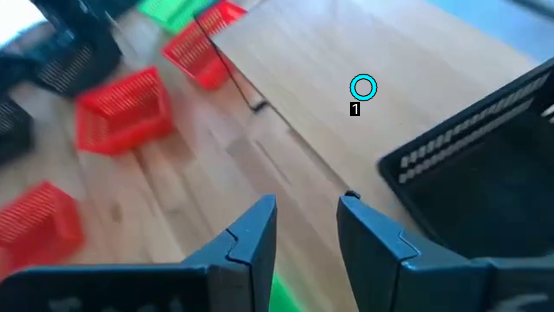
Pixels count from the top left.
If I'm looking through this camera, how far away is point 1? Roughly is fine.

27 centimetres.

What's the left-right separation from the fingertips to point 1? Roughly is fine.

7 centimetres right.

